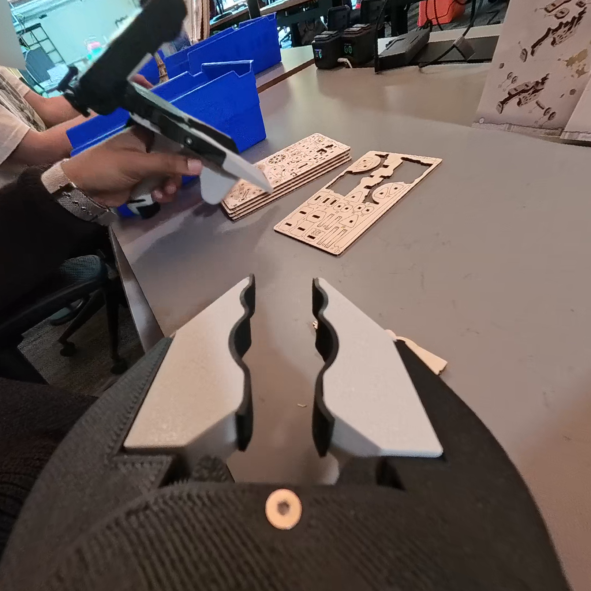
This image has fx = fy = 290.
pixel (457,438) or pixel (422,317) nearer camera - Pixel (457,438)
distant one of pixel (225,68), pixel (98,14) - Pixel (98,14)
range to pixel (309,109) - 53.9 cm
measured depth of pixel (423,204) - 27.5 cm
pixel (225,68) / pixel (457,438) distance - 61.2 cm
